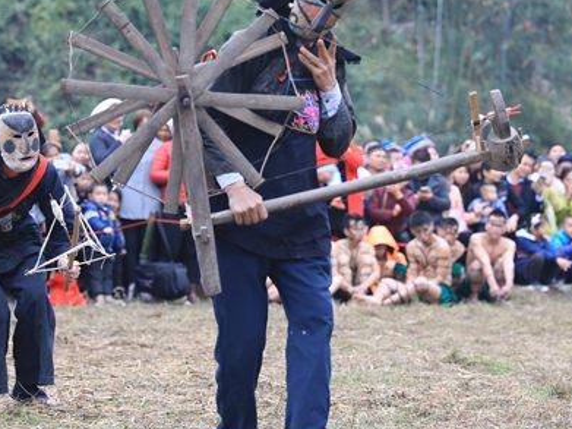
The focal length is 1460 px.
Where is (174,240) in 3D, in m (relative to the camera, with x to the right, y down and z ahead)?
(-1.11, 0.26, 14.72)

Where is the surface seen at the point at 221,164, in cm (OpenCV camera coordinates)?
(-27, -21, 621)

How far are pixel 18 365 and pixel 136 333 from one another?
3351 mm

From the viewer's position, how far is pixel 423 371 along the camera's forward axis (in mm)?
9359

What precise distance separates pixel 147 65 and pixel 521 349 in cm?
531

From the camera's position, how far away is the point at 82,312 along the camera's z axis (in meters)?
12.9

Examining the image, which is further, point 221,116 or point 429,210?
point 429,210

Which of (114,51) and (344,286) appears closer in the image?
(114,51)

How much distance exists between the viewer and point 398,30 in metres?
35.3

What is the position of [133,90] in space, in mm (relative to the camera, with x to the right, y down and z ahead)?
(-632, -517, 6083)

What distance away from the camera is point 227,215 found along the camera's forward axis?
615 centimetres

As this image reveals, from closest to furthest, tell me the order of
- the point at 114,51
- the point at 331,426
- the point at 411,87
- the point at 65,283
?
the point at 114,51 < the point at 331,426 < the point at 65,283 < the point at 411,87

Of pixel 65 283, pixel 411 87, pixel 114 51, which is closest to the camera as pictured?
pixel 114 51

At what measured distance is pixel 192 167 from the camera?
20.1 ft

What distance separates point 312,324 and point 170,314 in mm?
6889

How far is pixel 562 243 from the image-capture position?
15.8m

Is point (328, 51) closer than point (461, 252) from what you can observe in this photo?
Yes

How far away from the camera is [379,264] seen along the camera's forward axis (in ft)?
47.6

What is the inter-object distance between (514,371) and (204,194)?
3927mm

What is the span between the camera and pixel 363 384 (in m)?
8.76

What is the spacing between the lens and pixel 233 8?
31.2m

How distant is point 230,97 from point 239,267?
2.45ft

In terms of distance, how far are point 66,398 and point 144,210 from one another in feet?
20.1
